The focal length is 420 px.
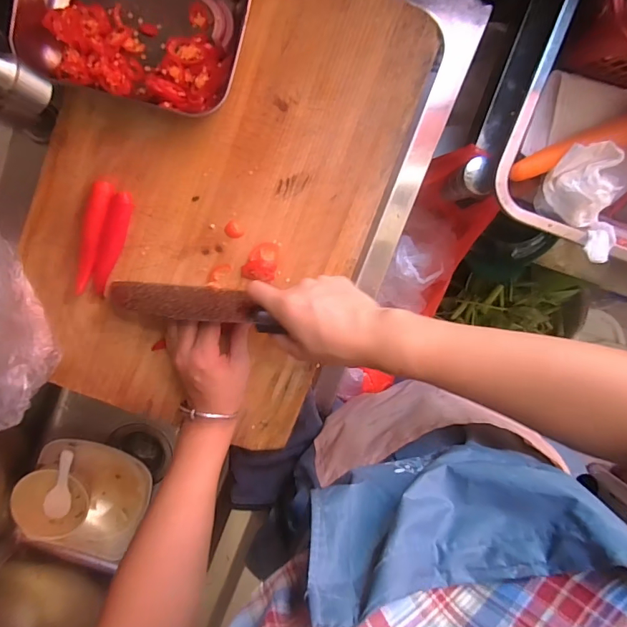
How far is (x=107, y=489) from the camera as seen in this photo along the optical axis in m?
0.702

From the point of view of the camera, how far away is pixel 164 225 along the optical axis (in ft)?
1.379

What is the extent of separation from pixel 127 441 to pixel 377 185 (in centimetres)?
61.0

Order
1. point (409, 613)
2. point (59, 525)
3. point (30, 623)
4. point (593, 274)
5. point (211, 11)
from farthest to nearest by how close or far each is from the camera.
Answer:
point (593, 274) > point (59, 525) > point (30, 623) > point (211, 11) > point (409, 613)

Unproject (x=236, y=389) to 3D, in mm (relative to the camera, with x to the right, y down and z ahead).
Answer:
(-77, 73, 415)

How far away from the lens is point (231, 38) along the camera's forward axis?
38.5cm

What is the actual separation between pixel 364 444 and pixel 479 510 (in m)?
0.165

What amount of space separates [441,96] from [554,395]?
0.329 m

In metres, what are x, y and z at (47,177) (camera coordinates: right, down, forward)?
(-0.271, -0.139, 0.408)

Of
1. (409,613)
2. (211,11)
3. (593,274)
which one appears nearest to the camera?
(409,613)

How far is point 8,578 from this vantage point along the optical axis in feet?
2.051

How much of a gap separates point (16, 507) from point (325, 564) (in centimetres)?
64.1

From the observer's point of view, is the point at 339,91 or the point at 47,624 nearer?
the point at 339,91

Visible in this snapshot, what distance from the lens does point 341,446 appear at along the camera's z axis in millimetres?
417

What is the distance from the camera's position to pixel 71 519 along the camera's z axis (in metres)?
0.682

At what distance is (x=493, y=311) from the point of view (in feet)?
2.961

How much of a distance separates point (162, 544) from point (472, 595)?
24.4 centimetres

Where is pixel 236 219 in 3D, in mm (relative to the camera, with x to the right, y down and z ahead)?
(-81, -98, 428)

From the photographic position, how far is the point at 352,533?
0.257m

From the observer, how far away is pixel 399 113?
42.6 cm

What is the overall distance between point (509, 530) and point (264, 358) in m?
0.282

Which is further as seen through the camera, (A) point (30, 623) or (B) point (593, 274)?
(B) point (593, 274)
